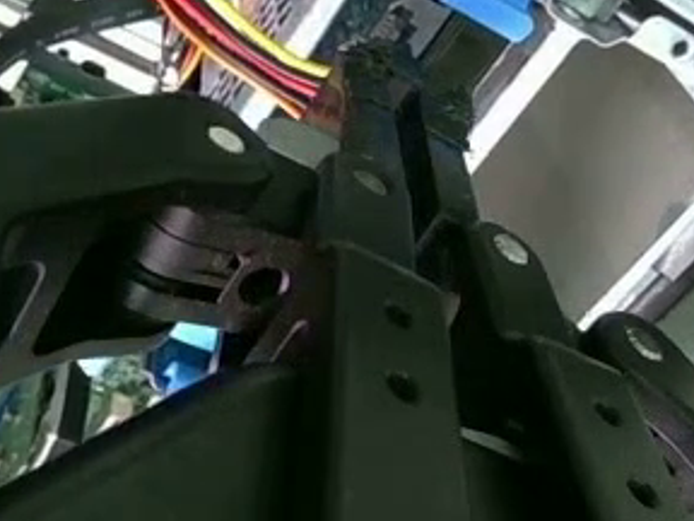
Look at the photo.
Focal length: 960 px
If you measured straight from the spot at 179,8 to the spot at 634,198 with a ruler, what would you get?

0.122 m.

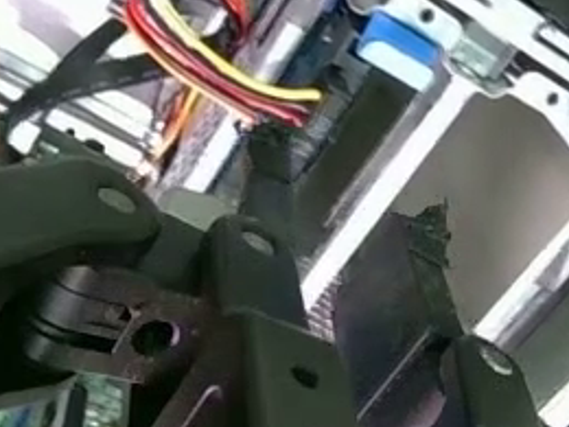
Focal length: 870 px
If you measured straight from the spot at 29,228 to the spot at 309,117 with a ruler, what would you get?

0.109 m.

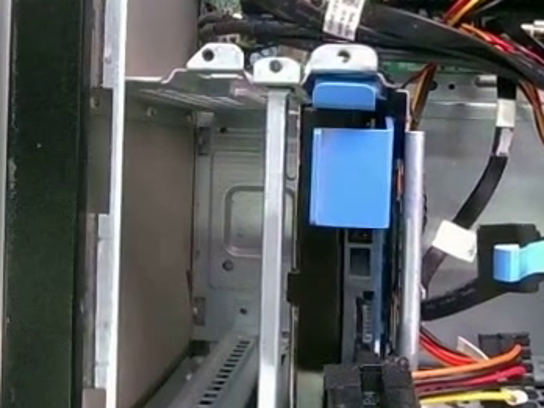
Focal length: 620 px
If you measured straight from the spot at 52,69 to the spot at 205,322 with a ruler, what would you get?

0.200 m.

